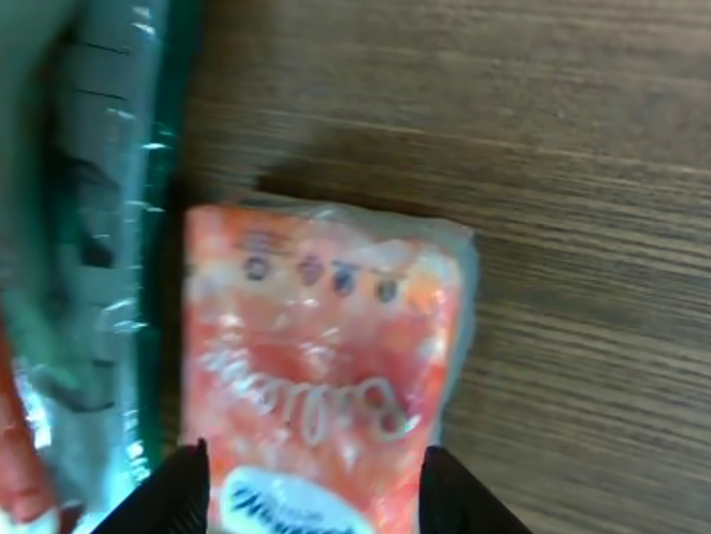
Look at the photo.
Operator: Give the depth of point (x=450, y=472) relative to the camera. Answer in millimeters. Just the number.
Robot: 82
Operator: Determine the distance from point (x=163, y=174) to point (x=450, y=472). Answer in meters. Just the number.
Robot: 0.087
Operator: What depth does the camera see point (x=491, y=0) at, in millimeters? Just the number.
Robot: 110
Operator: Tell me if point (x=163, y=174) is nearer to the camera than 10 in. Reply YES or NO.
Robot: YES
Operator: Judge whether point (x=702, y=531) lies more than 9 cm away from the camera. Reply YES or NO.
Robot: YES
